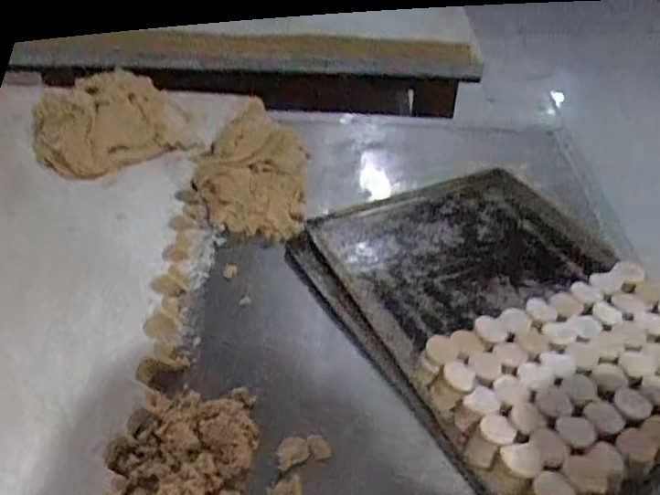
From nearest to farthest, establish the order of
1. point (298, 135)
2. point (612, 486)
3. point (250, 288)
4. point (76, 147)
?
1. point (612, 486)
2. point (250, 288)
3. point (76, 147)
4. point (298, 135)

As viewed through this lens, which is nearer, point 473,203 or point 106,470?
point 106,470

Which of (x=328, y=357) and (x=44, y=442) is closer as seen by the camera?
(x=44, y=442)

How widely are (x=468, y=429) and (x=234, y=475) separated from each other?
21.3cm

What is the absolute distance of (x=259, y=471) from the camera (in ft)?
1.72

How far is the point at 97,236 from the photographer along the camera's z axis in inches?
27.84

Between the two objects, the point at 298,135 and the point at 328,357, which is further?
the point at 298,135

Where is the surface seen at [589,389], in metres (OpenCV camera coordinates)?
(0.244, 0.134, 0.553)

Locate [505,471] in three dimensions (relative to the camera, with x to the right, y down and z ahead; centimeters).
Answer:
(15.1, 19.3, 50.4)

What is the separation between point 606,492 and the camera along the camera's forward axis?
490 mm

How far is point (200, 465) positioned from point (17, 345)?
23.7 centimetres

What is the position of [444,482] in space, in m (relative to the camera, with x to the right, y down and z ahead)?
(0.102, 0.209, 0.520)

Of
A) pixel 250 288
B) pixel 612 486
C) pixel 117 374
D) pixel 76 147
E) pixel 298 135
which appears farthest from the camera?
pixel 298 135

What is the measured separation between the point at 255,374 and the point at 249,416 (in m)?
0.05

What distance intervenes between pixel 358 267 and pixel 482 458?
0.28 meters

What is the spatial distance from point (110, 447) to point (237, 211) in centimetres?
36.0

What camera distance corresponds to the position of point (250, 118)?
946 mm

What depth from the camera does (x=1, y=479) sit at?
1.609ft

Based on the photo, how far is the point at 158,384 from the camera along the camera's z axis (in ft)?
1.90

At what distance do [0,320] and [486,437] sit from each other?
50.4cm

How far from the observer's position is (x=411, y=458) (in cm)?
53.8

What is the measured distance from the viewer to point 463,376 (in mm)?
559

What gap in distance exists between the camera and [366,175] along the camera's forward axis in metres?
0.90
